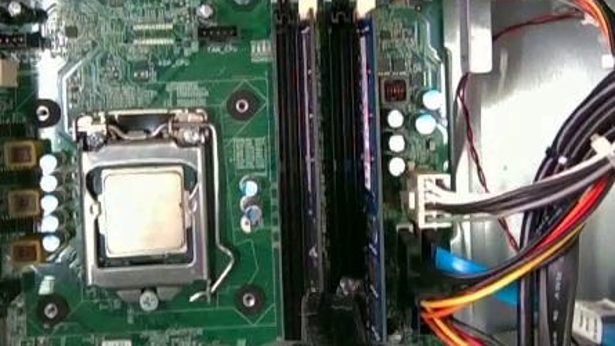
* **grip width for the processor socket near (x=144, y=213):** 2 inches
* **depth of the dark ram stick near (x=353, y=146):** 8 inches
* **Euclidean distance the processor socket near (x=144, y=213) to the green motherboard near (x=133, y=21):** 3 inches
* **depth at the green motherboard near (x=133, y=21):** 8 inches
